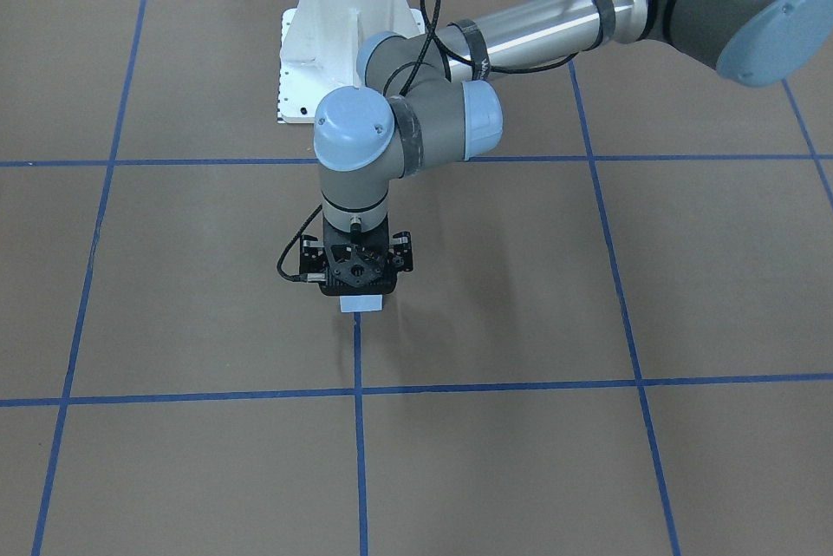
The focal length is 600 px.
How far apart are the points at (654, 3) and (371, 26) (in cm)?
41.7
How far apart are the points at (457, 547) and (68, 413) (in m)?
0.55
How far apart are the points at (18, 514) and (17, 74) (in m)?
0.75
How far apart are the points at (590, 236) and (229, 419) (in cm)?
61.9
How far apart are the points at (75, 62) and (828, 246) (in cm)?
131.3
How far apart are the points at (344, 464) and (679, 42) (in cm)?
67.6
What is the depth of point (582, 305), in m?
0.91
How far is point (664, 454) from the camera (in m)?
0.81
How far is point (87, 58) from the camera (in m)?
1.06
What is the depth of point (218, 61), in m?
1.07
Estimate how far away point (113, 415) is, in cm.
80.6
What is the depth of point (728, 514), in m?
0.78
